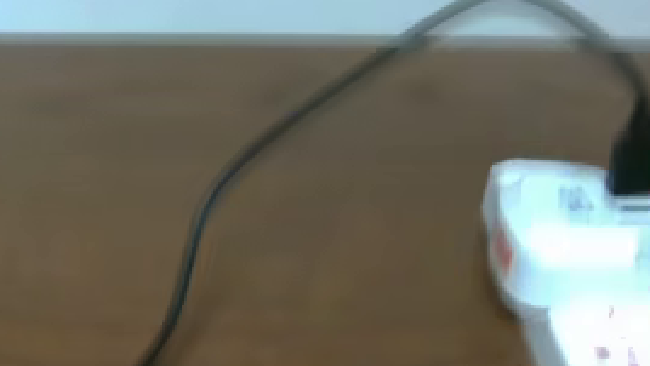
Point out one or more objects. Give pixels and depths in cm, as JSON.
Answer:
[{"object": "socket", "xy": [636, 345], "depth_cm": 29.1}]

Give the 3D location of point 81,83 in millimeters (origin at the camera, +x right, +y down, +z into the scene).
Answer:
(-158, -65, 501)

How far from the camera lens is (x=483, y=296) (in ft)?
1.143

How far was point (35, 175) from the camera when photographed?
40.8 centimetres

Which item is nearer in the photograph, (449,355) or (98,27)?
(449,355)

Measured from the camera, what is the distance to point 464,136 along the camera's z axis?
0.465m

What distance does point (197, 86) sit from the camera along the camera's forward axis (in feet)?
1.657

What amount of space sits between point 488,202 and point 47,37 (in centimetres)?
35.8

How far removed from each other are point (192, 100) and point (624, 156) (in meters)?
0.268

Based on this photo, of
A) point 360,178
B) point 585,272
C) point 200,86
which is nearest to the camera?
point 585,272

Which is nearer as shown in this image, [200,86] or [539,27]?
[200,86]

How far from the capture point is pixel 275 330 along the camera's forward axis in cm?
32.1

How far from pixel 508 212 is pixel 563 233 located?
0.022m

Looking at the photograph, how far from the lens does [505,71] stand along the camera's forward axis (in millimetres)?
539

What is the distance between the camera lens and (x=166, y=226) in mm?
377

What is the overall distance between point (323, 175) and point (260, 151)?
42 millimetres

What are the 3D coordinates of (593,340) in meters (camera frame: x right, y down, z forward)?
(0.094, 0.057, 0.292)

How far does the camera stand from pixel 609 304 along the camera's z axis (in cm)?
30.6
